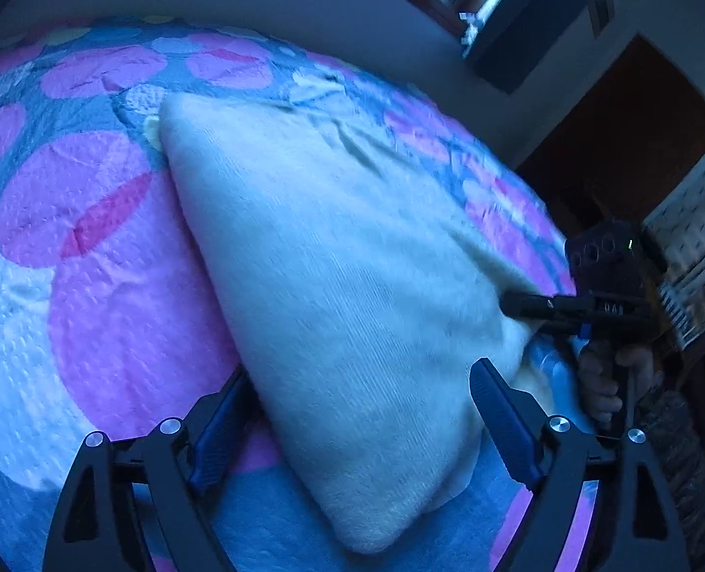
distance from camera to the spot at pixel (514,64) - 697 mm
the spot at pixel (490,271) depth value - 205 mm
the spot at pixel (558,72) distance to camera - 1119 mm
